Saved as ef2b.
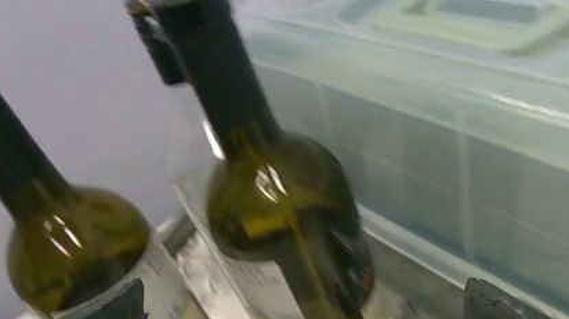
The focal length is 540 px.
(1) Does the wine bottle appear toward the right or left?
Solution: left
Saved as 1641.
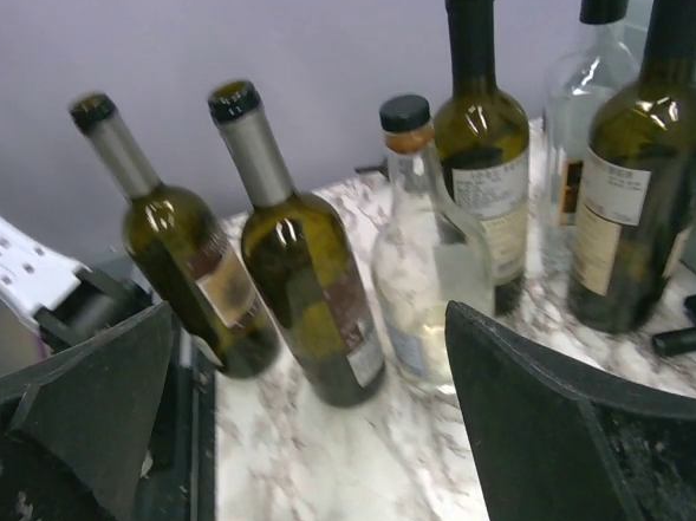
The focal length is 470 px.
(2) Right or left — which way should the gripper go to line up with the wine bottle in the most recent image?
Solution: left
